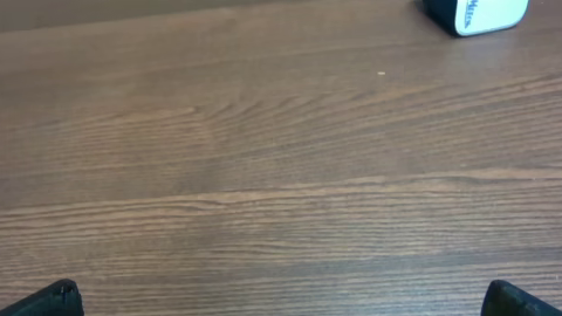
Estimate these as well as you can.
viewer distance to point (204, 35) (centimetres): 51.6
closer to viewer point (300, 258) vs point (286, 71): point (300, 258)
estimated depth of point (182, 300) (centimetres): 24.3
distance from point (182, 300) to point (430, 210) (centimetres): 18.5
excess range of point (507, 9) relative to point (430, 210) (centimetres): 16.0
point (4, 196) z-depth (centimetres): 32.5
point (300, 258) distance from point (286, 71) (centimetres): 23.9
